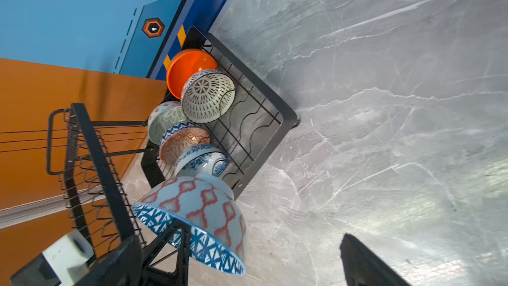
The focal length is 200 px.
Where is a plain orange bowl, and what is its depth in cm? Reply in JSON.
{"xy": [191, 60], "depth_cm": 40.5}
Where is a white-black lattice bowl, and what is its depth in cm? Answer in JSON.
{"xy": [209, 94], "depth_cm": 44.6}
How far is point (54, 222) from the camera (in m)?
0.74
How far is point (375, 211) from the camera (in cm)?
29.3
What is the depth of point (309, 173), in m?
0.35
